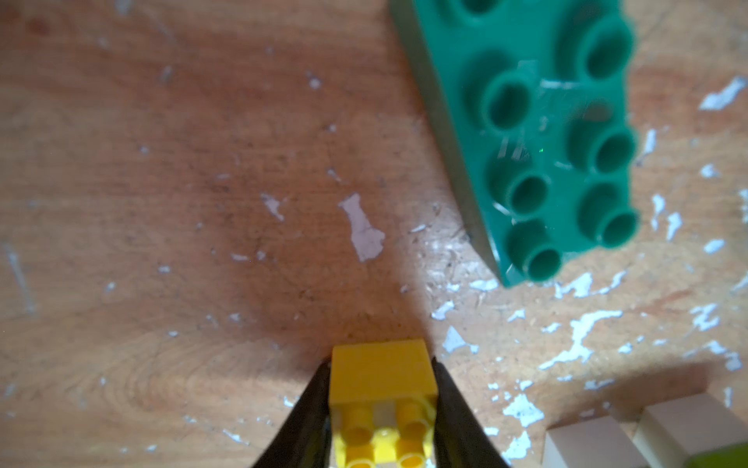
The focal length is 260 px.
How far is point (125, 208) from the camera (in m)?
0.066
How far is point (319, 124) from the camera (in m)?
0.062
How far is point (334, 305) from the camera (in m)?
0.084
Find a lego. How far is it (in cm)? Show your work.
Pixel: (383, 382)
Edge pixels: (329, 403), (436, 403)
Size in the image = 436 - 329 = 107 px
Actual size ≈ 3.1 cm
Depth = focal length × actual size / size in the image = 260 × 3.1 / 107 = 7.5 cm
